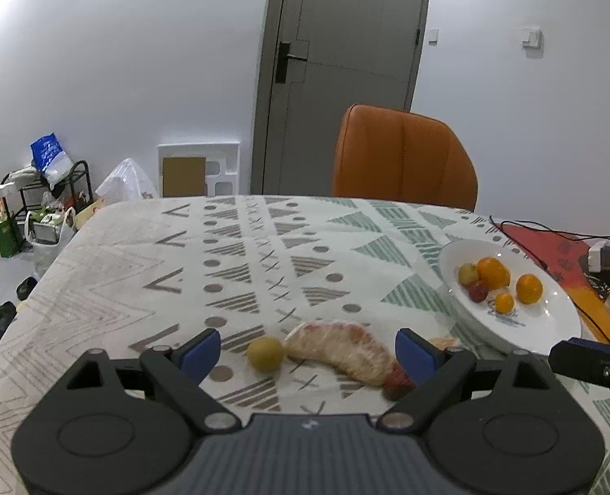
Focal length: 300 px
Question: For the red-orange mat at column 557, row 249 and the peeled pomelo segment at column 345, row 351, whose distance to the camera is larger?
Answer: the red-orange mat

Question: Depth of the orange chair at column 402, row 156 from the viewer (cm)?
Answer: about 78.0 centimeters

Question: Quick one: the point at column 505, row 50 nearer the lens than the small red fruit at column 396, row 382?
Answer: no

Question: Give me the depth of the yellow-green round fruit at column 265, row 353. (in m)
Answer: about 0.209 meters

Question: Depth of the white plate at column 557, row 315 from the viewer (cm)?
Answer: about 27.1 centimeters

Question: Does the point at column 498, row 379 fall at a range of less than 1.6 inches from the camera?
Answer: no

